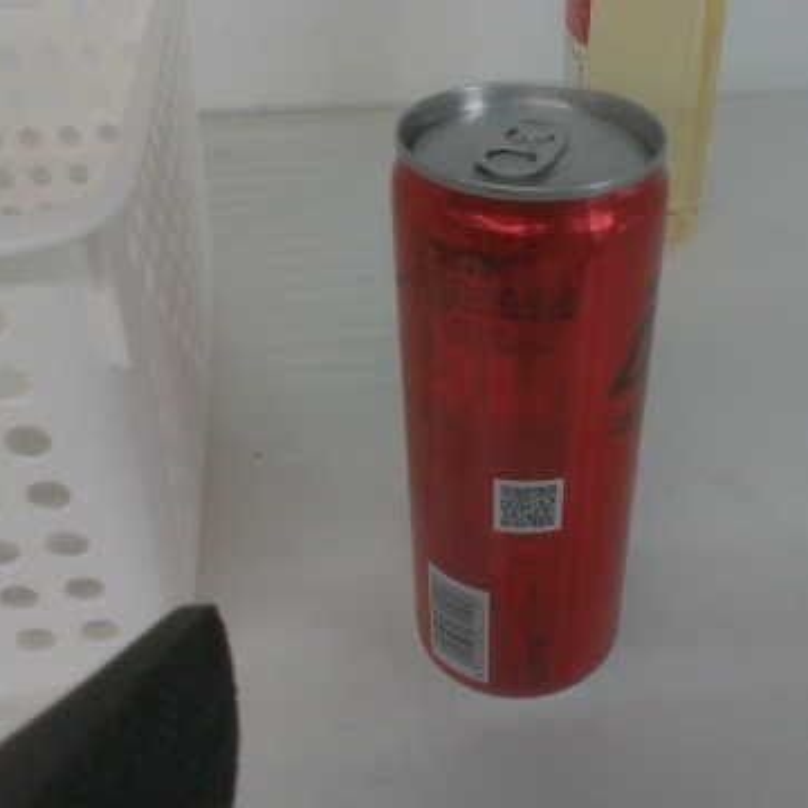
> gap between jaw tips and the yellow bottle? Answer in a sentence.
That's about 34.8 cm.
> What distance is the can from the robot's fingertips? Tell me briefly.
8.7 cm, roughly.
